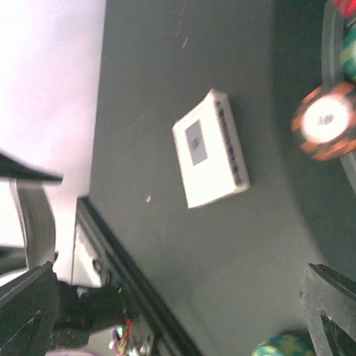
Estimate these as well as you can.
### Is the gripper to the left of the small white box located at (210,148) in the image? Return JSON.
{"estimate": true}

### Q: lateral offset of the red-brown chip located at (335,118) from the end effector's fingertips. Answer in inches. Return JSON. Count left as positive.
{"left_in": -4}

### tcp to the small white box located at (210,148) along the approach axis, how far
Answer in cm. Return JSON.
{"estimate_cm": 18}

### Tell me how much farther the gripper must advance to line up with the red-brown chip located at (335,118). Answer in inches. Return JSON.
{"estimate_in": 4}

